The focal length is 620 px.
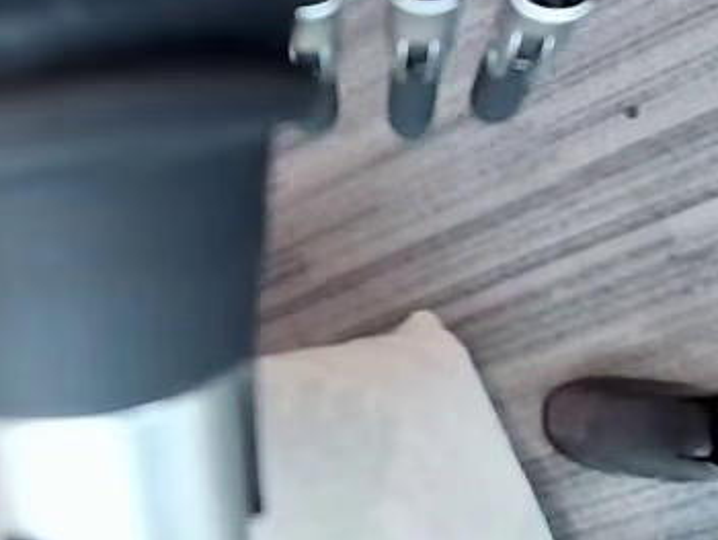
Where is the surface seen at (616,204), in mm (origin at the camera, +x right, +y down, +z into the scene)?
(195, -50, 485)

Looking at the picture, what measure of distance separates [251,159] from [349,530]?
23.0cm

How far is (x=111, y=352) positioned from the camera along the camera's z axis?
62 mm

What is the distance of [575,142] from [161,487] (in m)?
0.494

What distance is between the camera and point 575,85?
519mm

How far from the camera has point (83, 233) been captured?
0.187ft

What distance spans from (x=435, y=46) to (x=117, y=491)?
0.372ft

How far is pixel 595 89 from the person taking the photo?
51.3 cm

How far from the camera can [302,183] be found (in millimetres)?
565

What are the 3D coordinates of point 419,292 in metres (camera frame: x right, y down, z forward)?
(0.048, 0.018, 0.501)

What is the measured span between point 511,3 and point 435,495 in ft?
0.813

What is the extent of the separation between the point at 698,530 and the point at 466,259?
9.65 inches

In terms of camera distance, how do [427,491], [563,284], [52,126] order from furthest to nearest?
1. [563,284]
2. [427,491]
3. [52,126]

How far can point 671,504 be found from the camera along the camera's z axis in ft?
1.464

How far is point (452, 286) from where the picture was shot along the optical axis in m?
0.497

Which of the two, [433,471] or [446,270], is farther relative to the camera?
[446,270]

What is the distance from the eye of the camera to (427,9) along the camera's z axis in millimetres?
122

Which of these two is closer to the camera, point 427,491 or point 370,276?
point 427,491

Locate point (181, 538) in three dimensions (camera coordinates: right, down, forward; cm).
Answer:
(-2.1, 3.1, 7.0)

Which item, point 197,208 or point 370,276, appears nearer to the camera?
point 197,208

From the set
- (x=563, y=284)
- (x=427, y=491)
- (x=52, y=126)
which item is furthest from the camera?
(x=563, y=284)

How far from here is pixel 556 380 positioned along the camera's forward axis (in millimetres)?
470

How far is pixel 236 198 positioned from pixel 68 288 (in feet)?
0.064
